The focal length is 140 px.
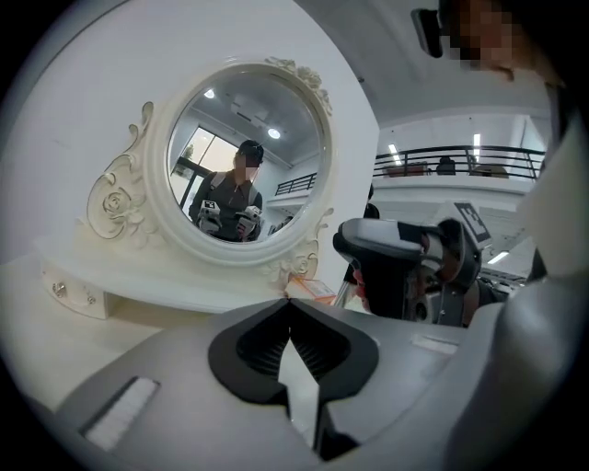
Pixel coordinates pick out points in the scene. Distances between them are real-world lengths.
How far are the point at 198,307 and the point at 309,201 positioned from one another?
1.361ft

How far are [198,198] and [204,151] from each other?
0.12 metres

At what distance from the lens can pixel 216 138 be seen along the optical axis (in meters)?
0.28

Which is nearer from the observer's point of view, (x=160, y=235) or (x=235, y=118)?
(x=160, y=235)

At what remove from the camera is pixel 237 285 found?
1.119 feet

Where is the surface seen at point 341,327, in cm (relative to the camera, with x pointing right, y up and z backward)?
(2.8, -4.9, -6.3)

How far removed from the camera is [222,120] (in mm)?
273

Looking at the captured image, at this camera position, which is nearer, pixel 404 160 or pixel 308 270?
pixel 308 270

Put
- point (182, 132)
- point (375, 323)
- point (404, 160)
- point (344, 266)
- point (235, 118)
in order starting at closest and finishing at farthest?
point (375, 323)
point (182, 132)
point (235, 118)
point (344, 266)
point (404, 160)

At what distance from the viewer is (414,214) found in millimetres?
2238

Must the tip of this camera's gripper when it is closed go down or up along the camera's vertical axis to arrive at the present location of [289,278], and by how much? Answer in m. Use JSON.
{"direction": "down", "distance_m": 0.081}

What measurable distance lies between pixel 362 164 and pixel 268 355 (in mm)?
819

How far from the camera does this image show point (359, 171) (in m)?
0.62

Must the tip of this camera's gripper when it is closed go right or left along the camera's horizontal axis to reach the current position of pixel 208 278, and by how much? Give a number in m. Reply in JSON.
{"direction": "left", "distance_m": 0.203}

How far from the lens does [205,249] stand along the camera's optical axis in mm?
276

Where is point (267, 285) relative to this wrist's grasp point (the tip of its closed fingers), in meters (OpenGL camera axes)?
(-0.074, -0.096, -0.281)

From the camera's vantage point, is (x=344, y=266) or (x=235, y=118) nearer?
(x=235, y=118)

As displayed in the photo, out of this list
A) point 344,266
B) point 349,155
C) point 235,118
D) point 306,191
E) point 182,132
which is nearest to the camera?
point 182,132

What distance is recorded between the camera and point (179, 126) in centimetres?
21.7

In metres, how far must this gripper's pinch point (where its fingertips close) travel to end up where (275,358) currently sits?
0.05

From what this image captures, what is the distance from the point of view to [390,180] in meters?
2.15

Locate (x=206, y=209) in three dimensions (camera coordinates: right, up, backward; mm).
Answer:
(-194, 60, -293)

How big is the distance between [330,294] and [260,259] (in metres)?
0.23

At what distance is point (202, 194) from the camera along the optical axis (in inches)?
11.23

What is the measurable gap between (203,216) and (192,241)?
65 mm

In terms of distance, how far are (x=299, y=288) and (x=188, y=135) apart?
468 mm

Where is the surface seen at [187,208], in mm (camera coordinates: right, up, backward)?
(-229, 59, -267)
